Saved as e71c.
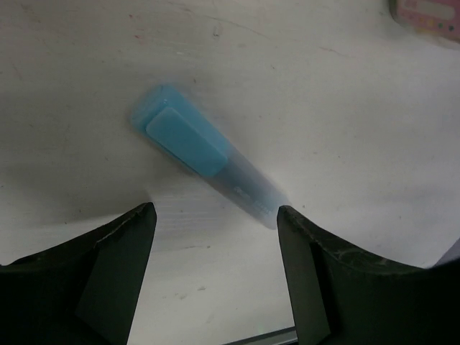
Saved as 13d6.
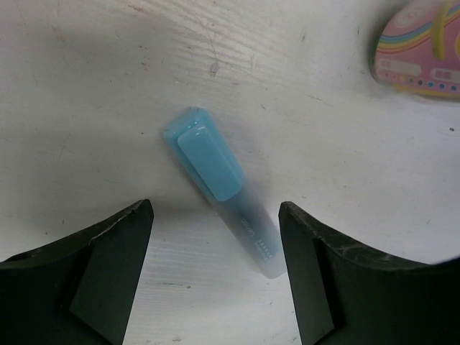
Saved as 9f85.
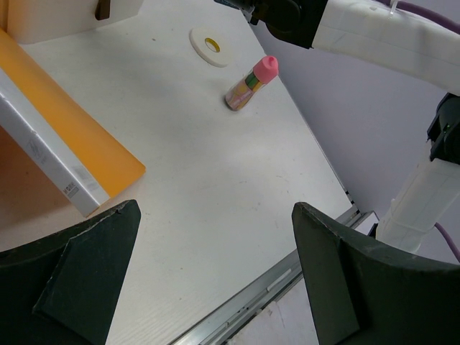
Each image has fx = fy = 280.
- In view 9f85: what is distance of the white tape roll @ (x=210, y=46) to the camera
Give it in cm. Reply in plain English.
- Relative to the camera, the white tape roll @ (x=210, y=46) sits at a depth of 65.1 cm.
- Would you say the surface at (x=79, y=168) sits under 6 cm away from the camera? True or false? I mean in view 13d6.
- False
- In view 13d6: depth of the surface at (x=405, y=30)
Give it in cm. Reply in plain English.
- The estimated depth of the surface at (x=405, y=30) from the camera is 12.5 cm.
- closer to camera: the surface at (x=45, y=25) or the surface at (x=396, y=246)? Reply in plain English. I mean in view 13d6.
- Of the two, the surface at (x=45, y=25) and the surface at (x=396, y=246), the one nearest the camera is the surface at (x=45, y=25).
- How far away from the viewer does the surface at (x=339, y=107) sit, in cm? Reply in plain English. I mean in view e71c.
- Relative to the camera, the surface at (x=339, y=107) sits at a depth of 16.0 cm.
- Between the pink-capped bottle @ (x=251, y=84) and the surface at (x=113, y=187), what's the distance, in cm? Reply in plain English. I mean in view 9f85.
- Between the pink-capped bottle @ (x=251, y=84) and the surface at (x=113, y=187), the distance is 38.2 cm.
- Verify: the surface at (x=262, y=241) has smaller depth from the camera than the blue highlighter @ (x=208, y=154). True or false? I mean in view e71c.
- False
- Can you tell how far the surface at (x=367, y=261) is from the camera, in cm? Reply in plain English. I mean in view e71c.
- Along the camera's viewing axis, the surface at (x=367, y=261) is 7.0 cm out.
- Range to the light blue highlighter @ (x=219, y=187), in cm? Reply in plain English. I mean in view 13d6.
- Along the camera's viewing axis, the light blue highlighter @ (x=219, y=187) is 14.1 cm out.
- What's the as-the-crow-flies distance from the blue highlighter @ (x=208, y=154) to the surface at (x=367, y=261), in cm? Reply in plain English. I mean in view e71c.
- In the real scene, the blue highlighter @ (x=208, y=154) and the surface at (x=367, y=261) are separated by 7.9 cm, point to point.
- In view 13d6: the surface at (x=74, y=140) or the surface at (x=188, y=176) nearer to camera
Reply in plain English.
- Between the surface at (x=74, y=140) and the surface at (x=188, y=176), the one that comes first in depth is the surface at (x=74, y=140).
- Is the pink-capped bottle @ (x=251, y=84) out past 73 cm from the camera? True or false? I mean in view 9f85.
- False
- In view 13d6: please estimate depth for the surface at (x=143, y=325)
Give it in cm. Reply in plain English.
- The depth at the surface at (x=143, y=325) is 18.4 cm.
